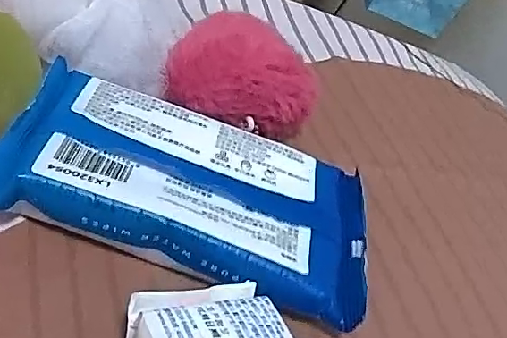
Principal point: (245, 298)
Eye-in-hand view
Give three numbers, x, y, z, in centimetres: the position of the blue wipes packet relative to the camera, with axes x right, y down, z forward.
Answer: (-1.3, -1.7, 21.6)
